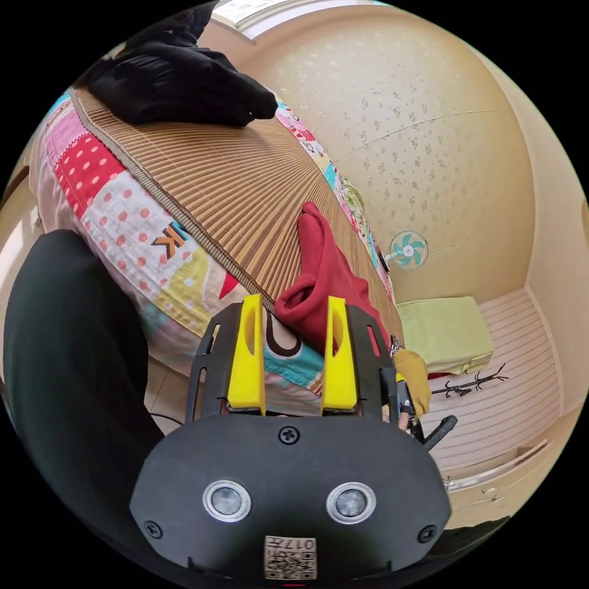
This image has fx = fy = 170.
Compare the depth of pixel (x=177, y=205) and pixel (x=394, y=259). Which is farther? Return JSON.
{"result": "pixel (x=394, y=259)"}
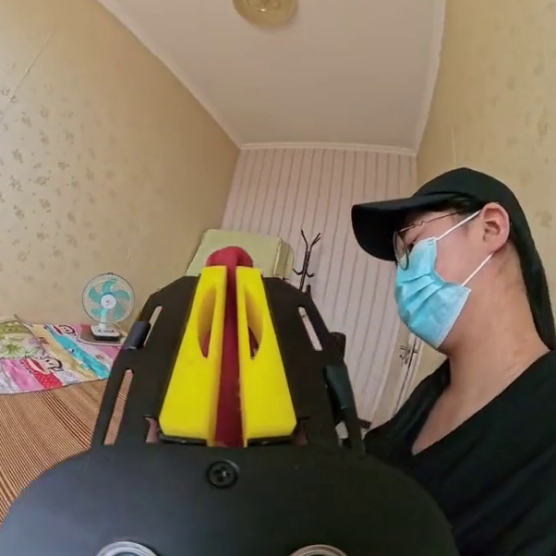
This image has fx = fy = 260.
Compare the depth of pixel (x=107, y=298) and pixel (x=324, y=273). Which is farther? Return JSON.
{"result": "pixel (x=324, y=273)"}
